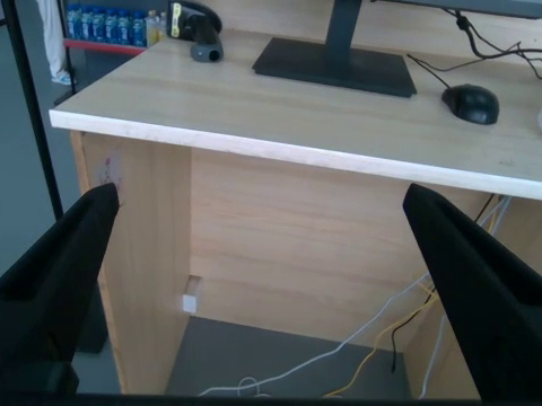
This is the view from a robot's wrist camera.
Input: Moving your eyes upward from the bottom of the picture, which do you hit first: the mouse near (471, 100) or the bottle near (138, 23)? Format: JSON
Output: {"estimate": "the mouse"}
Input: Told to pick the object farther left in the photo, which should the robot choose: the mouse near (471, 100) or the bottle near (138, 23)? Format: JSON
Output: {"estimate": "the bottle"}
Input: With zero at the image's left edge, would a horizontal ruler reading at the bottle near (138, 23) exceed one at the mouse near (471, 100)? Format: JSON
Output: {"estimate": "no"}
